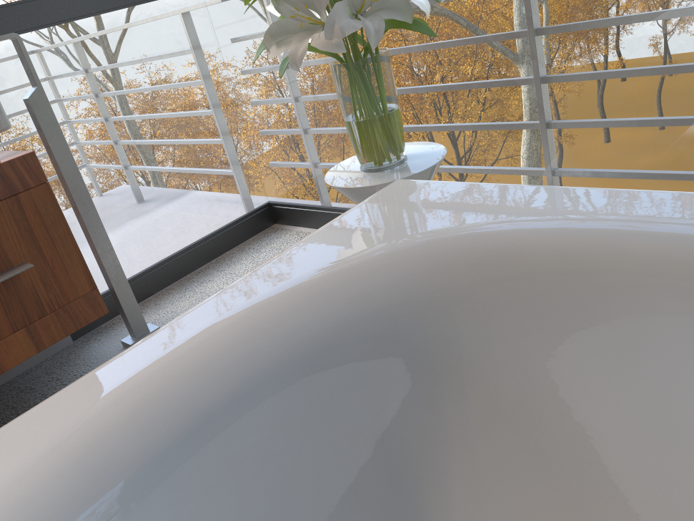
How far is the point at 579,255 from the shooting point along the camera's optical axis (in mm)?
912

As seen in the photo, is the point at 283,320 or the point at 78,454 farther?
the point at 283,320

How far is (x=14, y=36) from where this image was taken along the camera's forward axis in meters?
1.70

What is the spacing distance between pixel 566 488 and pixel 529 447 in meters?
0.07

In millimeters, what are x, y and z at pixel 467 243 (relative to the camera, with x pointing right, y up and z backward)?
(190, 27, -1001)

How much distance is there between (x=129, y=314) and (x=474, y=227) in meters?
1.38

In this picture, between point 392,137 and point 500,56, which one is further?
point 500,56

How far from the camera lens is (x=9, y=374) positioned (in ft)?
6.84

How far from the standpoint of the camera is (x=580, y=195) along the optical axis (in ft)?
3.37

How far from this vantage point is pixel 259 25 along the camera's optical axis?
4.58 metres

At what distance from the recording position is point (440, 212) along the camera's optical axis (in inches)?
43.8

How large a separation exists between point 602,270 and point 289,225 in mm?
1954

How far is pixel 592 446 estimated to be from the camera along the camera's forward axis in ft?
3.01

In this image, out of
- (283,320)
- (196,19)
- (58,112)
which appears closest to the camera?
(283,320)

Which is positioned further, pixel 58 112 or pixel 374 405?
pixel 58 112

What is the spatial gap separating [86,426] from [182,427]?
0.12 m

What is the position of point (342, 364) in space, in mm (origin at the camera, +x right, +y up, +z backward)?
(-6, -156, -952)

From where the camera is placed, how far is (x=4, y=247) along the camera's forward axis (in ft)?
5.19

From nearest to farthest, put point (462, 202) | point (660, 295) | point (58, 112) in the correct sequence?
point (660, 295) < point (462, 202) < point (58, 112)

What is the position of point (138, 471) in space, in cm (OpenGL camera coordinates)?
(-25, -25, -77)

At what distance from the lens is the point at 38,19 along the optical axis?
2.02m

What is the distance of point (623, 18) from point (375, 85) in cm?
395

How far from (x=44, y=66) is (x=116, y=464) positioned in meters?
7.96
